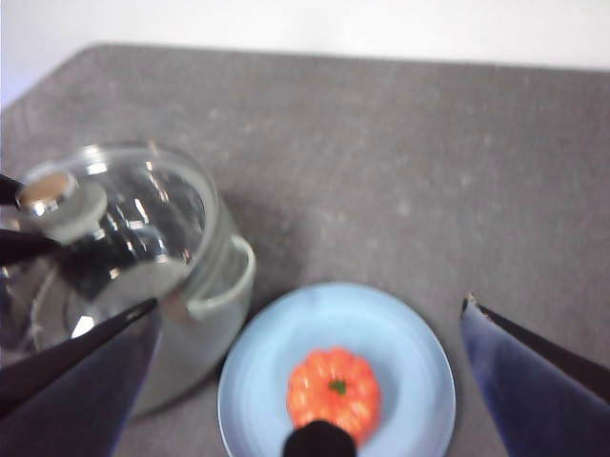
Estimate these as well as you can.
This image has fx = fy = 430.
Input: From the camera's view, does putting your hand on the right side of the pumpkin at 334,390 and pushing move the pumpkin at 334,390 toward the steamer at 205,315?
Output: yes
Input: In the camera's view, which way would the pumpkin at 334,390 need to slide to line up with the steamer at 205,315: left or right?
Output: left
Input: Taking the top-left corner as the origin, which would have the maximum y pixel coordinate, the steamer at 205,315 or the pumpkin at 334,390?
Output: the pumpkin
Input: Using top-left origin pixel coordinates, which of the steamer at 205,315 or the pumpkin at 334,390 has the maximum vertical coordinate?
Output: the pumpkin
